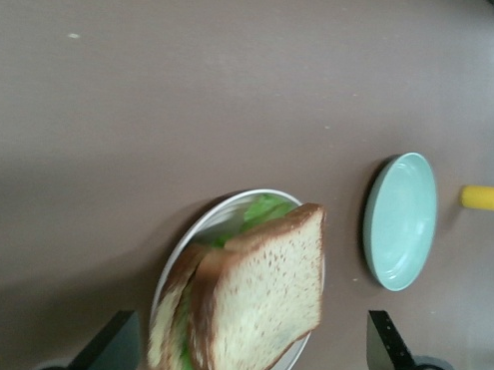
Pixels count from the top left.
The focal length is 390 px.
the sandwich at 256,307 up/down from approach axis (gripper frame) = down by 4.3 cm
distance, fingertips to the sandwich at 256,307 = 11.3 cm
